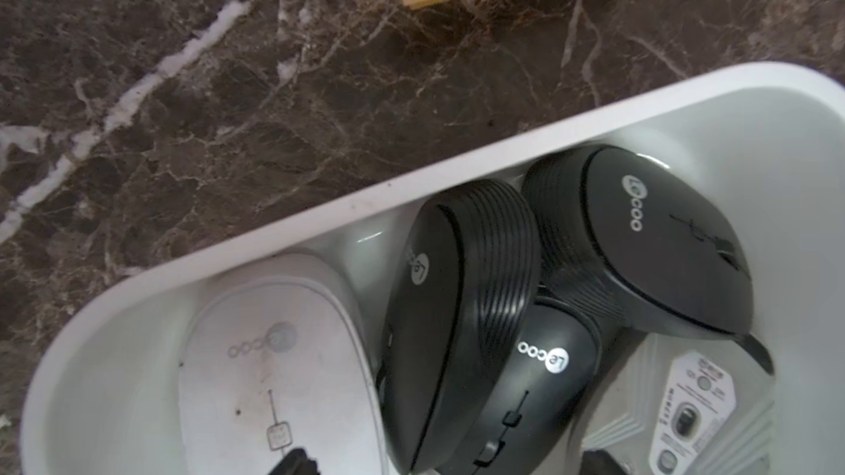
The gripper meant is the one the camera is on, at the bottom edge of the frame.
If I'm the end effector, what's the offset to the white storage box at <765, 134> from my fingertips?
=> Right by 97 mm, up by 62 mm and forward by 60 mm.
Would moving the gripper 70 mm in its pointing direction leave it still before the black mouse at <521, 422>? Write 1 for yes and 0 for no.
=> 0
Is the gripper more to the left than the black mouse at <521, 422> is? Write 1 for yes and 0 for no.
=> 1
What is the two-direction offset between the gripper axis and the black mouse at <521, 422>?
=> Right by 28 mm and down by 36 mm.
